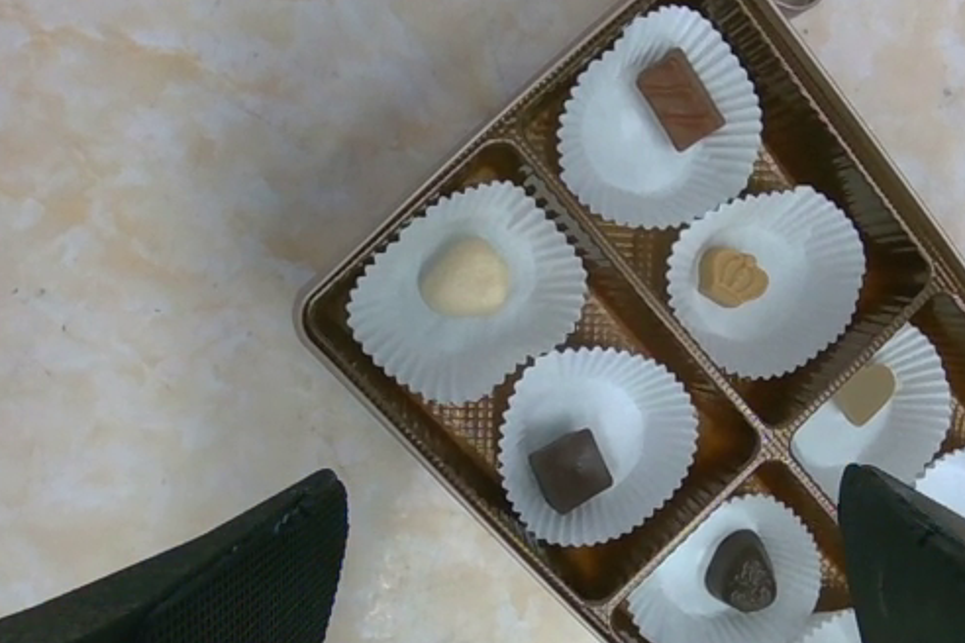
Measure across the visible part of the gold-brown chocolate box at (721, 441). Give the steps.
Real span ≈ 20.1 cm
Edge pixels: (557, 595), (943, 235)
Span in pixels = √((943 - 557)² + (595 - 235)²) = 528 px
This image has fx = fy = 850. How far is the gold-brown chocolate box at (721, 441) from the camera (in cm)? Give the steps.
Distance = focal length × real span / span in pixels = 850 × 20.1 / 528 = 32.4 cm
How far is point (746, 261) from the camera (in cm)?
34.7
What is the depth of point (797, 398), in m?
0.335
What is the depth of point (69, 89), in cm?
29.7
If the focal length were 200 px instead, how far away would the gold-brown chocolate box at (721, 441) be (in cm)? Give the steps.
Distance = focal length × real span / span in pixels = 200 × 20.1 / 528 = 7.6 cm
